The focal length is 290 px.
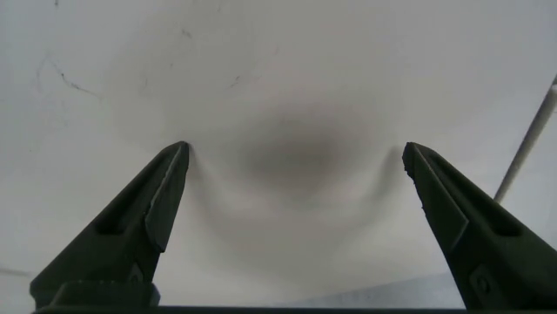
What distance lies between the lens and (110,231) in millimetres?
83

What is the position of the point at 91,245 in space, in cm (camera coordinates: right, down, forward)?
(-4.8, 2.4, 7.3)

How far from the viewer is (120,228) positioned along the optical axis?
84 millimetres

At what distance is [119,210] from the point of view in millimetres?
89

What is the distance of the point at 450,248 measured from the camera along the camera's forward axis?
0.096 meters

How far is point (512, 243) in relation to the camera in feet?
0.251

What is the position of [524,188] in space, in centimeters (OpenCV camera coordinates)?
(14.6, 2.0, 16.6)

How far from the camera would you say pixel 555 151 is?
0.146 metres

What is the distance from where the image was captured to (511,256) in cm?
7.2

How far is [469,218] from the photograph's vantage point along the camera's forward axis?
0.290 feet

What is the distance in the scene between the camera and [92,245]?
73 millimetres
